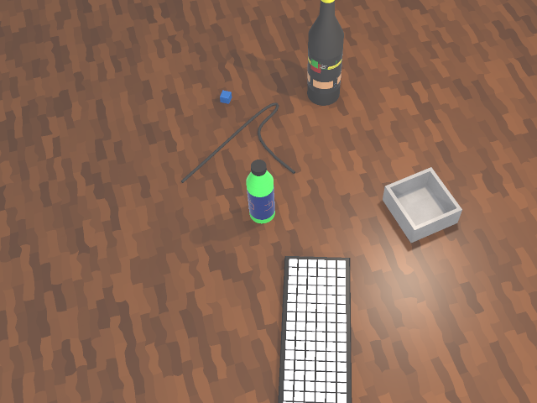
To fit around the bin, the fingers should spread 12 centimetres.
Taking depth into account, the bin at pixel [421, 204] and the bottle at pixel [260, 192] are 35 centimetres apart.
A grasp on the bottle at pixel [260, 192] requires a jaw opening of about 5 centimetres.
